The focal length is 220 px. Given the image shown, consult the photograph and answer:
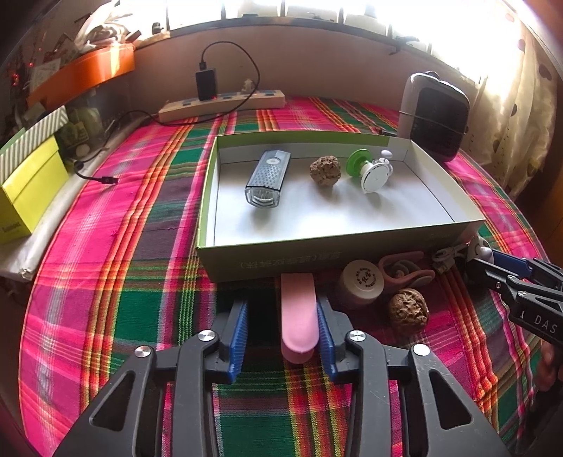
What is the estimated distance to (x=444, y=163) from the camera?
0.880 ft

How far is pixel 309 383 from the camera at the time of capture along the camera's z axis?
9.5 centimetres

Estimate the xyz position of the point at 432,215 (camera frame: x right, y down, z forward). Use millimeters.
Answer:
(154, -24, 180)

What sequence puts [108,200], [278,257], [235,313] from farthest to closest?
[108,200] > [278,257] > [235,313]

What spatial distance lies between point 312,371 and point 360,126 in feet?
1.196

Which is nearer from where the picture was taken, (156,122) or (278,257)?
(278,257)

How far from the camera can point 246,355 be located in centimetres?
10.5

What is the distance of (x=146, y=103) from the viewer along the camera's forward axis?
0.387 meters

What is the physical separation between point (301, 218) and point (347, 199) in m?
0.051

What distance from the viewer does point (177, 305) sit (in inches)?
4.74

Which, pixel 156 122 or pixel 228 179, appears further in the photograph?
pixel 156 122

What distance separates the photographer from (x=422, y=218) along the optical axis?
176 mm

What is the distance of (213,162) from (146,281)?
112 mm

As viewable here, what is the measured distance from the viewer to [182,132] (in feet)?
0.963

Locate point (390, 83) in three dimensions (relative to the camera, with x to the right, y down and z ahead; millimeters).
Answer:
(291, -415, 412)

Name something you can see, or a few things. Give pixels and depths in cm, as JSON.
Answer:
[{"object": "plaid worktop", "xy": [116, 280], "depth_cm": 12.6}, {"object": "green-and-white spool", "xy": [369, 170], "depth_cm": 17.1}, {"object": "bike light", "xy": [267, 179], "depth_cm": 16.2}]

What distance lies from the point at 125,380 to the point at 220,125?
0.349m

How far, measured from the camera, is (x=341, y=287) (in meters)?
0.117
